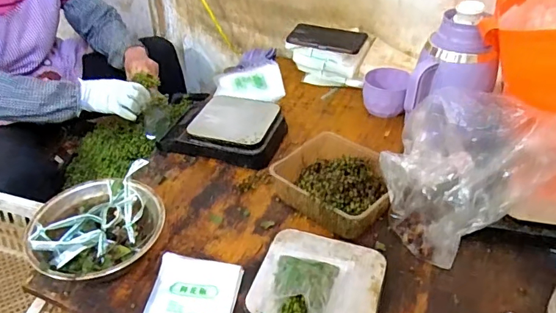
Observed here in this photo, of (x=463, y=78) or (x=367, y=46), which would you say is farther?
(x=367, y=46)

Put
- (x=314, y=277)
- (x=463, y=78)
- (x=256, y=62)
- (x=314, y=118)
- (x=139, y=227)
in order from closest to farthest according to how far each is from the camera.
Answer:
(x=314, y=277), (x=139, y=227), (x=463, y=78), (x=314, y=118), (x=256, y=62)

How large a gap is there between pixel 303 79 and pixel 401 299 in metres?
0.572

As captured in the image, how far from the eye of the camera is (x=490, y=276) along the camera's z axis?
614mm

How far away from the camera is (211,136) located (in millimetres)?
803

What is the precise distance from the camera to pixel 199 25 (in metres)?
1.189

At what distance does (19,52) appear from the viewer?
947 millimetres

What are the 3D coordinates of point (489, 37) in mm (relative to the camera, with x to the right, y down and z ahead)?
(313, -177, 705)

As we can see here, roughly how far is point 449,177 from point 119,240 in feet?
1.518

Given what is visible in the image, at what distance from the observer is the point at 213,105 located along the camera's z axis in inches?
34.36

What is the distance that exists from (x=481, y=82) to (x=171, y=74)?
724 mm

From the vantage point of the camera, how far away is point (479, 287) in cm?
59.9

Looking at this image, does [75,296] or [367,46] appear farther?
[367,46]

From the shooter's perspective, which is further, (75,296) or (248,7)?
(248,7)

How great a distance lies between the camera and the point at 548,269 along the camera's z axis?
62.3 centimetres

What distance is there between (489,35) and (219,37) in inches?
26.97

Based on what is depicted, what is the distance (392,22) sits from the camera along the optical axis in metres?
1.002

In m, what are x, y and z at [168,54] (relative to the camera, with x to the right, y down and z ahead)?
(-0.283, -0.261, 1.133)

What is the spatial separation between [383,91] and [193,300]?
532 millimetres

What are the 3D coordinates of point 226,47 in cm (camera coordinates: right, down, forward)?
(-13.9, -29.1, 119.4)

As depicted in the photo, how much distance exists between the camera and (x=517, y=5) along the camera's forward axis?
0.757 m

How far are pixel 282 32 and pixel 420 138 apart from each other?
60.9cm

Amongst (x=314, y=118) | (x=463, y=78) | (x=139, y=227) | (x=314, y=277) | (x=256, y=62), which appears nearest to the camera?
(x=314, y=277)
